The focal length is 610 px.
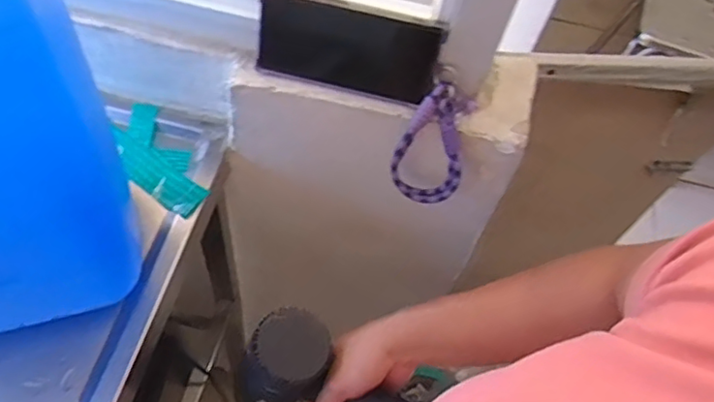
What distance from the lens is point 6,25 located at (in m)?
0.322

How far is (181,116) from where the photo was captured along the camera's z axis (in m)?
0.692

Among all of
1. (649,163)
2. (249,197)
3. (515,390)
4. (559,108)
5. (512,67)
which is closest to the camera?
(515,390)

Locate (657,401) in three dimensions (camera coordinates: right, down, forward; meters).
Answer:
(0.114, 0.077, 0.240)

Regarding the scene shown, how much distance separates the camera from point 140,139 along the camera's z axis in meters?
0.674

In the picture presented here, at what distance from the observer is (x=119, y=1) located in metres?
0.585

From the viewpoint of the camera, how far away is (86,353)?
555mm

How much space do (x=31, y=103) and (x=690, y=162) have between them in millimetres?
965

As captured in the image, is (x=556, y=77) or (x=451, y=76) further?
(x=556, y=77)

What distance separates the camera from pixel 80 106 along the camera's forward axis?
1.369 ft

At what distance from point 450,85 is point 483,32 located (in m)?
0.055

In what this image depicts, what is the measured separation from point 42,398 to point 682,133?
893mm

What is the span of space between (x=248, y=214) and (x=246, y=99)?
0.221m

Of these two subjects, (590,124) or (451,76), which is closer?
(451,76)

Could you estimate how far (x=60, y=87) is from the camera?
1.256ft

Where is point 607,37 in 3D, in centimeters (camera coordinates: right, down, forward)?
(84.6, -55.4, 213.2)

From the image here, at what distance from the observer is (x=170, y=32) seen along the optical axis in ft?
1.973

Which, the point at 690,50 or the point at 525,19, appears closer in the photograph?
the point at 525,19

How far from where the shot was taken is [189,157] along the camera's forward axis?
67.9cm

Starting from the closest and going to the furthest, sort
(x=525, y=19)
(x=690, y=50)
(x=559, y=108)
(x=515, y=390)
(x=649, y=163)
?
(x=515, y=390)
(x=559, y=108)
(x=649, y=163)
(x=525, y=19)
(x=690, y=50)

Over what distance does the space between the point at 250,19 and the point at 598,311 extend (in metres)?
0.391

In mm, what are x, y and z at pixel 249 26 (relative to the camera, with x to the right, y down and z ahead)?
(-103, -166, 579)

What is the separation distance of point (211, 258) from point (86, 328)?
33.8 cm
